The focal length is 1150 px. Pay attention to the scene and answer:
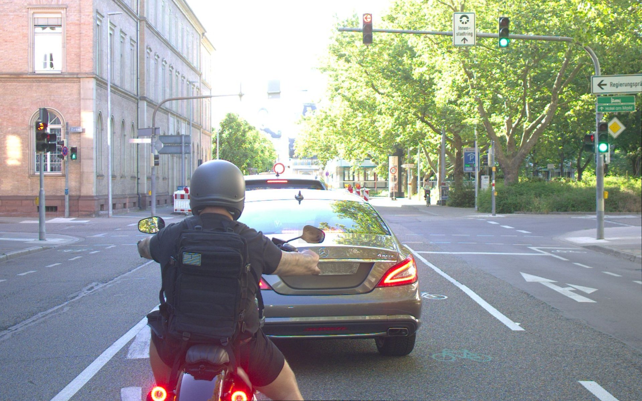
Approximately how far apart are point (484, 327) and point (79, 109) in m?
38.5

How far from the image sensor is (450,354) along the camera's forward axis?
1017 centimetres

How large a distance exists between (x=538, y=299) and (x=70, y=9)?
3694 centimetres

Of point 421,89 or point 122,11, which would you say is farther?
point 421,89

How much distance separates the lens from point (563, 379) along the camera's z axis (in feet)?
29.4

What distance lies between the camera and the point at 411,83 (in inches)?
2773

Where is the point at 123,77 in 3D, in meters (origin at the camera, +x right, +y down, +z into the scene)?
(-9.17, -5.57, 53.84)

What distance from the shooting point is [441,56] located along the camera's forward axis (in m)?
57.8

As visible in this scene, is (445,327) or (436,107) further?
(436,107)

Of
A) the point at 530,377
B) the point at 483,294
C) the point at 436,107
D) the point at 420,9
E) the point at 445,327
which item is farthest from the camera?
the point at 436,107

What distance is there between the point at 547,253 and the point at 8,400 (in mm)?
18308

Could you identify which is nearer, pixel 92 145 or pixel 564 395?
pixel 564 395

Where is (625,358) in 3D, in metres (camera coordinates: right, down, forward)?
(2.72, 1.43, 10.17)

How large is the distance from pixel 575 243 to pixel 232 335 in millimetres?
25552

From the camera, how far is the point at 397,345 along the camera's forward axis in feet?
31.7

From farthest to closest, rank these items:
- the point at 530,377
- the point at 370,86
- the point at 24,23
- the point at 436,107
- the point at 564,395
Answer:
the point at 370,86
the point at 436,107
the point at 24,23
the point at 530,377
the point at 564,395

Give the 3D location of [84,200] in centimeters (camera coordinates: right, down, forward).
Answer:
(-990, 18, 4829)

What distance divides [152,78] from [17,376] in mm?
52525

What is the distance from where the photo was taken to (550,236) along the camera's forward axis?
107 ft

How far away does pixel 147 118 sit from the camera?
198 feet

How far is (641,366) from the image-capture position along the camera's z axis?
31.6 feet

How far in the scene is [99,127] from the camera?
48.3 m

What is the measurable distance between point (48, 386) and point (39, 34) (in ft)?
137
